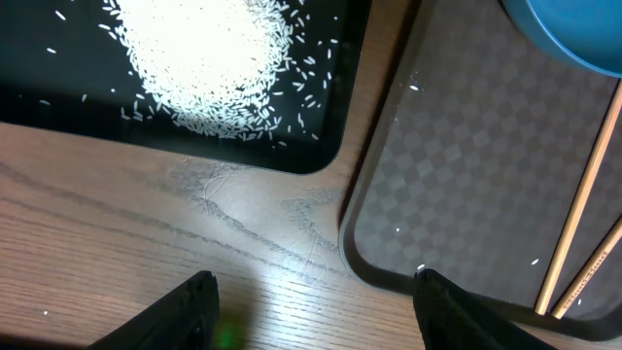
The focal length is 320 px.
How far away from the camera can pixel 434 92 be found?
23.8cm

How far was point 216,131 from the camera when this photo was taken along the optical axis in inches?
9.19

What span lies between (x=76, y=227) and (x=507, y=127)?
1.150 feet

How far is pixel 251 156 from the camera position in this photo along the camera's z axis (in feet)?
0.769

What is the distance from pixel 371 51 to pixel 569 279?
272mm

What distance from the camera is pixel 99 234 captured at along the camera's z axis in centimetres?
24.9

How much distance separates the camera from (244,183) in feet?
0.813

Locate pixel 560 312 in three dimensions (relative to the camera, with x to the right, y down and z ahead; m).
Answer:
(0.229, 0.127, 0.289)

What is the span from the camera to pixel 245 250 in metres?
0.261

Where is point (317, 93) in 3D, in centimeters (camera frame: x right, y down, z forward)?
(0.3, -6.0, 23.2)

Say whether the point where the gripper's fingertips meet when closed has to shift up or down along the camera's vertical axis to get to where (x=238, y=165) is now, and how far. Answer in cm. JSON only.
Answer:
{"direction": "up", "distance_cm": 4.1}

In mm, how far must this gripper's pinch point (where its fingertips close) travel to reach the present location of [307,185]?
159

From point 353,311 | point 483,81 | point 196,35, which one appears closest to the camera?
point 196,35

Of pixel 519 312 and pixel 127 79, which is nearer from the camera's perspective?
pixel 127 79

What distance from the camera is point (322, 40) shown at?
0.223 metres

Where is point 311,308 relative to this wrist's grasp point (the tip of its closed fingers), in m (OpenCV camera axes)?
(-0.001, 0.084, 0.184)

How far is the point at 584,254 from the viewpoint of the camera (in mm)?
280

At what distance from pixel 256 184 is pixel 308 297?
11.1 centimetres

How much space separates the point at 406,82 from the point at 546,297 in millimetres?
237

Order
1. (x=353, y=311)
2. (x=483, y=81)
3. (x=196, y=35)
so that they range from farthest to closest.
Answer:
(x=353, y=311) → (x=483, y=81) → (x=196, y=35)

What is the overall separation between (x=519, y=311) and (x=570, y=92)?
0.194 meters

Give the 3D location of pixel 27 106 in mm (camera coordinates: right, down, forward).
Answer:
(-201, -49, 220)

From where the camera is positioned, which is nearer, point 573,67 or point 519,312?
point 573,67

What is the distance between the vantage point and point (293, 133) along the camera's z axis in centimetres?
23.8

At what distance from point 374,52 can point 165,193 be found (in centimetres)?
19.2

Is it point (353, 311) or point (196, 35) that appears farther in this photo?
point (353, 311)

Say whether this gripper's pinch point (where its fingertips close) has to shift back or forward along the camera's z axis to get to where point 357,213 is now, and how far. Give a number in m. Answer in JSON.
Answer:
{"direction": "forward", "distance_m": 0.160}
